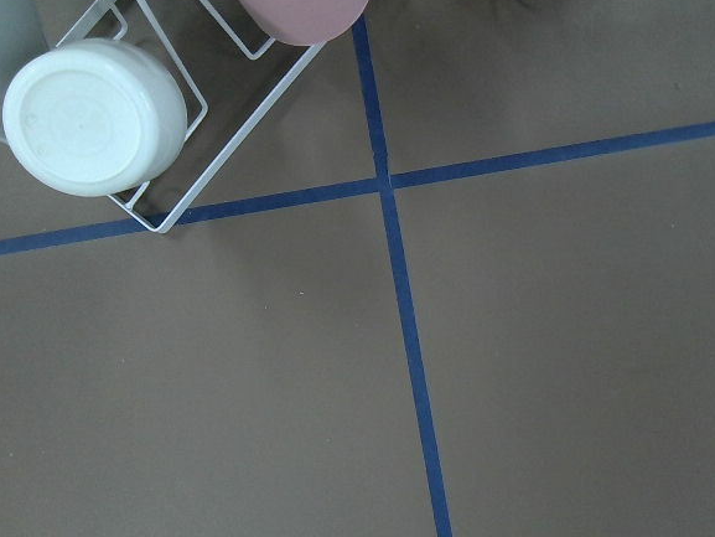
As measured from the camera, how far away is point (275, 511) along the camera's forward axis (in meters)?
0.38

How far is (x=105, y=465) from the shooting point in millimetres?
381

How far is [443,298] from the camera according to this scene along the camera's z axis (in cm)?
38.0

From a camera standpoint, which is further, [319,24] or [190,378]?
[190,378]

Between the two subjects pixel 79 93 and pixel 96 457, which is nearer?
pixel 79 93

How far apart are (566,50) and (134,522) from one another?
42.5 centimetres

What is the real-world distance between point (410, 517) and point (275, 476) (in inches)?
3.66

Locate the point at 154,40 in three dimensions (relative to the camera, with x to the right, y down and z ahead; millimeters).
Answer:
(-134, -151, 388)

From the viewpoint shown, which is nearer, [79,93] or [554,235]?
[79,93]

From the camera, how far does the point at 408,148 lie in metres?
0.38

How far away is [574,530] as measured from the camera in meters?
0.37

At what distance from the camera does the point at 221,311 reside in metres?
0.38

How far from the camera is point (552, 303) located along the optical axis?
378 millimetres

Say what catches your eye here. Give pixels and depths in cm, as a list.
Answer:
- upturned white cup (96, 115): 23.0 cm

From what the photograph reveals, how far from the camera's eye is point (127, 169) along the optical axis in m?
0.24

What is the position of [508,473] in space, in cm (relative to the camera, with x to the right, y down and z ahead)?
(10.0, 13.5, 37.5)

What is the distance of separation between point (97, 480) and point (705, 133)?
0.47 meters

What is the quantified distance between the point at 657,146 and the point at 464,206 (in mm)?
135
